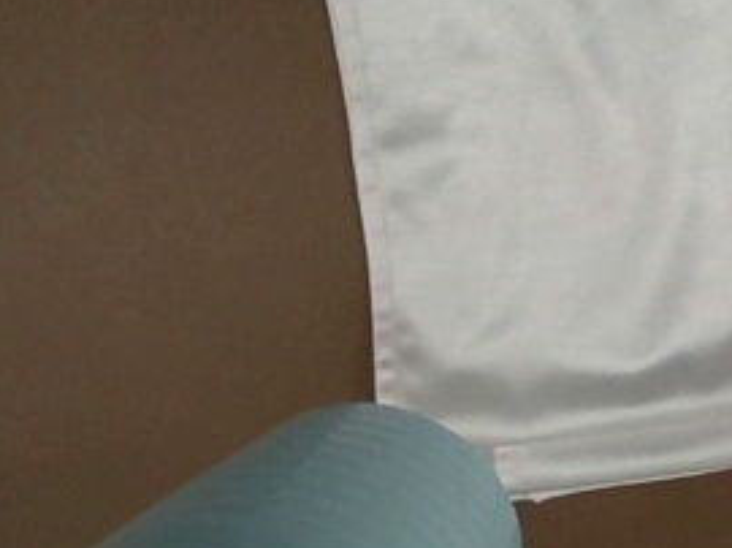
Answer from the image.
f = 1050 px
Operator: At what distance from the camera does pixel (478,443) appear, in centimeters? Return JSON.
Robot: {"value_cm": 52.0}
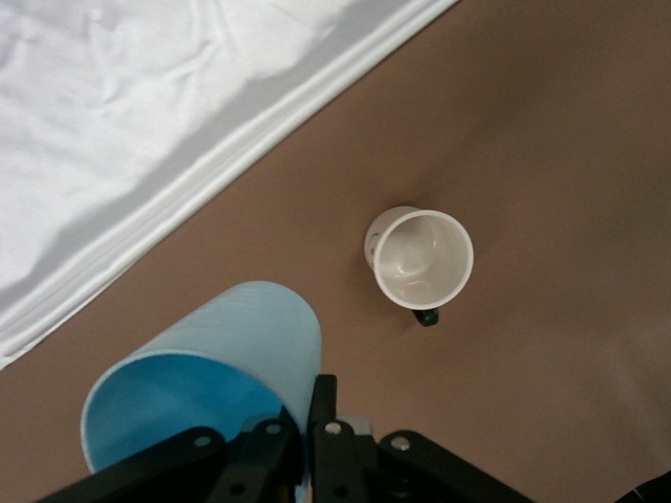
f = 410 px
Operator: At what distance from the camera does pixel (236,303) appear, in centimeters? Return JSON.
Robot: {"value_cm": 15.4}
